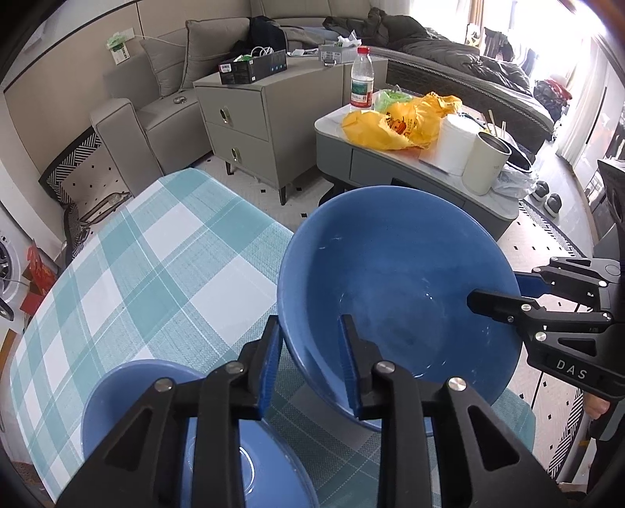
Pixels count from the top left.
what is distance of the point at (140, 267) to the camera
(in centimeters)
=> 25.8 centimeters
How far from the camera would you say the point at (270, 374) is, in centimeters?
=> 8.2 centimeters
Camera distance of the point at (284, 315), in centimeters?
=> 11.5 centimeters
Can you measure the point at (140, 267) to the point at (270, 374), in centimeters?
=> 27.5 centimeters
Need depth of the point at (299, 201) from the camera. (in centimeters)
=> 92.5 centimeters
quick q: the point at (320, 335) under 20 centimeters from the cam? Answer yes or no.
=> Yes
